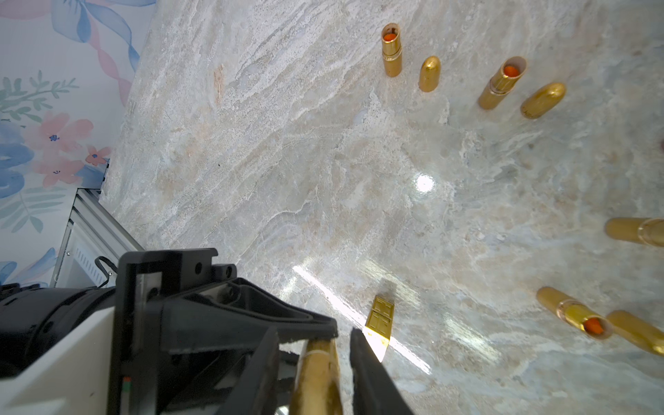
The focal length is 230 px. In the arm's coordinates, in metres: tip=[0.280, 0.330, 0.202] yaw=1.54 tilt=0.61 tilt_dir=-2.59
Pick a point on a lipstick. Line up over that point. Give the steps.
Lipstick: pixel (316, 385)
Spot straight below the gripper: (319, 340)
Gap right in the picture ≈ 0.006 m
Gap up in the picture ≈ -0.005 m
Picture right, in the arm's axes = (cos(yaw), sin(yaw)) = (cos(1.54), sin(1.54)) = (0.031, 1.000)
Picture up, in the arm's axes = (-sin(yaw), cos(yaw)) = (-1.000, 0.031)
Move = gap right × picture right + gap up × picture up = 0.006 × (0.031, 1.000) + (-0.005) × (-1.000, 0.031) = (0.005, 0.006) m
New position = tip + move = (0.280, 0.330) + (0.005, 0.006) = (0.285, 0.336) m
Distance to move = √(0.005² + 0.006²) = 0.008 m
Lined up before the move (within 0.02 m)? 0.008 < 0.02, so yes
